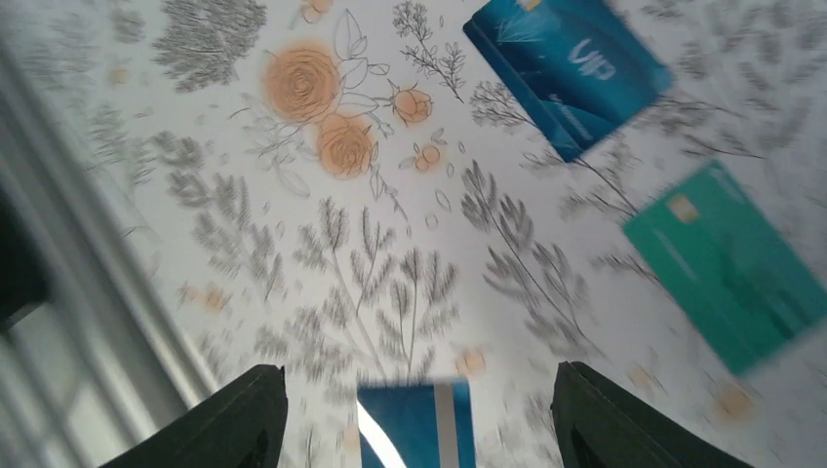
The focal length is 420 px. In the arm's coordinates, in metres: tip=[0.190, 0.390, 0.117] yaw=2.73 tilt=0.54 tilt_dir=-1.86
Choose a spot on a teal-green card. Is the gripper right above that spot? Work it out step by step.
Teal-green card: at (728, 264)
Where the gripper would land: (442, 330)
Gap right in the picture ≈ 0.128 m
Gap up in the picture ≈ 0.030 m
Picture right, in the arm's axes = (cos(yaw), sin(yaw)) = (cos(2.73), sin(2.73)) = (-0.916, 0.400)
Picture up, in the arm's axes = (-sin(yaw), cos(yaw)) = (-0.400, -0.916)
Move = gap right × picture right + gap up × picture up = 0.128 × (-0.916, 0.400) + 0.030 × (-0.400, -0.916) = (-0.129, 0.024) m
New position = tip + move = (0.190, 0.390) + (-0.129, 0.024) = (0.061, 0.414) m
Length of the move = √((-0.129)² + 0.024²) = 0.131 m
Lined up (within 0.02 m)? 0.131 ≥ 0.02, so no
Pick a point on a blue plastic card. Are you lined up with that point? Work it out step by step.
Blue plastic card: at (415, 423)
Where the gripper would land: (442, 330)
Gap right in the picture ≈ -0.013 m
Gap up in the picture ≈ -0.044 m
Picture right, in the arm's axes = (cos(yaw), sin(yaw)) = (cos(2.73), sin(2.73)) = (-0.916, 0.400)
Picture up, in the arm's axes = (-sin(yaw), cos(yaw)) = (-0.400, -0.916)
Move = gap right × picture right + gap up × picture up = -0.013 × (-0.916, 0.400) + (-0.044) × (-0.400, -0.916) = (0.030, 0.035) m
New position = tip + move = (0.190, 0.390) + (0.030, 0.035) = (0.220, 0.425) m
Length of the move = √(0.030² + 0.035²) = 0.046 m
Lined up (within 0.02 m)? 0.046 ≥ 0.02, so no
